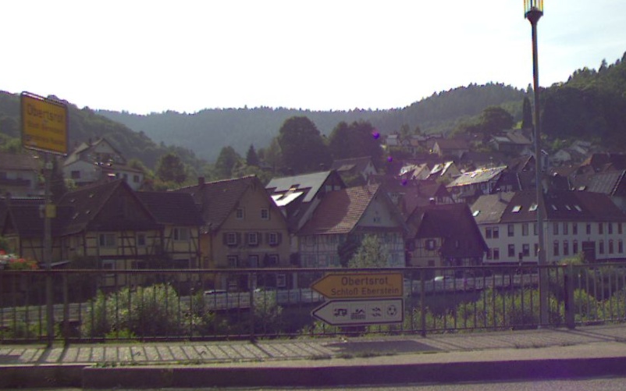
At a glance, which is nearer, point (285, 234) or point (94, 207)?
point (94, 207)

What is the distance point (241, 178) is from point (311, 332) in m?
70.7

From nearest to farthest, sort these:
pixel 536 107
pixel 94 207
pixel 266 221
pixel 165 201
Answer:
pixel 536 107 → pixel 94 207 → pixel 165 201 → pixel 266 221

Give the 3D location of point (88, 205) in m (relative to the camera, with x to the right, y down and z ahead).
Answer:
(-19.01, 0.96, 70.95)

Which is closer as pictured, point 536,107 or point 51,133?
point 51,133

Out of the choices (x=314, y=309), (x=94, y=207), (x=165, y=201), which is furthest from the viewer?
(x=165, y=201)

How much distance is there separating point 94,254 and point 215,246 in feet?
40.3

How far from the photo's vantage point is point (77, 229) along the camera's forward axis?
67.3 m

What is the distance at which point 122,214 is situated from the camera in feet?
229

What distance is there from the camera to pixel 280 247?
80.3 metres

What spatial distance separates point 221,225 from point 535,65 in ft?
220

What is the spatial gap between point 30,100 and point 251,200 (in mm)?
68985

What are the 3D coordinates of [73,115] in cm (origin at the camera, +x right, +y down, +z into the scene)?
(-300, -97, 1057)

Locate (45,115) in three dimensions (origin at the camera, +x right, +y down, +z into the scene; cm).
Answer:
(-324, -93, 1026)

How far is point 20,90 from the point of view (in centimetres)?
975

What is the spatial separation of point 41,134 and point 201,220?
209 ft

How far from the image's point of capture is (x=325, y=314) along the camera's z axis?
397 inches

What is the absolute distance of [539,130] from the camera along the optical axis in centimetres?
1113

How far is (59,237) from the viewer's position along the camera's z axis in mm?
71575

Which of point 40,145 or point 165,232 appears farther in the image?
point 165,232

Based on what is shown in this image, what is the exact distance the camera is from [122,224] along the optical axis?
227 feet

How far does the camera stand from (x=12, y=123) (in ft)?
32.5

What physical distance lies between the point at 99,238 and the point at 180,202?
764cm
